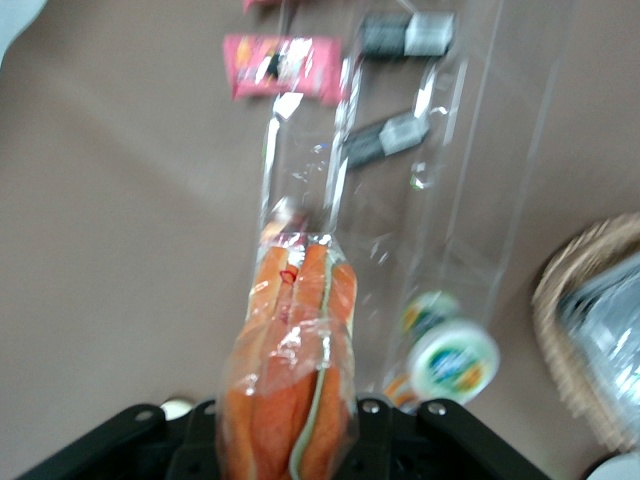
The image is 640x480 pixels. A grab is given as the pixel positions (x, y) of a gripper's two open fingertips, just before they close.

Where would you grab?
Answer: [[370, 111], [389, 166]]

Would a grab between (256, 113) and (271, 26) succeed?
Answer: Yes

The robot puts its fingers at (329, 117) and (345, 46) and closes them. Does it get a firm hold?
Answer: No

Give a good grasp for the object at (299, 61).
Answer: [[286, 105], [288, 35]]

